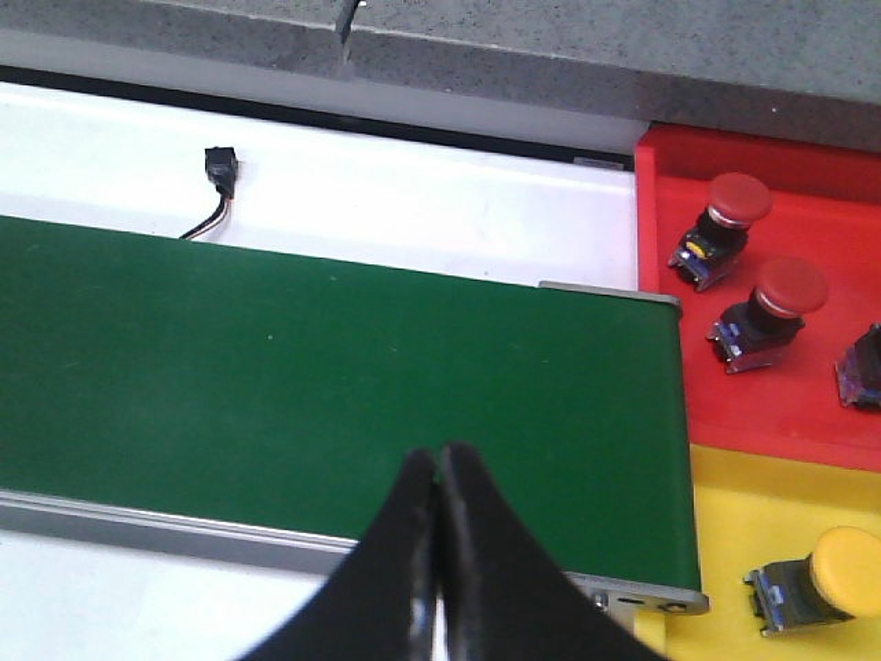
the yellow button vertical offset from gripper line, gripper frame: down: 5.2 inches
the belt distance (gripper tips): 8.9 inches
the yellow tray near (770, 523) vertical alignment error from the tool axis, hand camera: down: 6.5 inches
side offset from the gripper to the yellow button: right: 6.3 inches
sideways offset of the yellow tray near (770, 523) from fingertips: right: 7.0 inches
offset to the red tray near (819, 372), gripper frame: right: 9.2 inches / down: 4.4 inches / forward: 11.4 inches
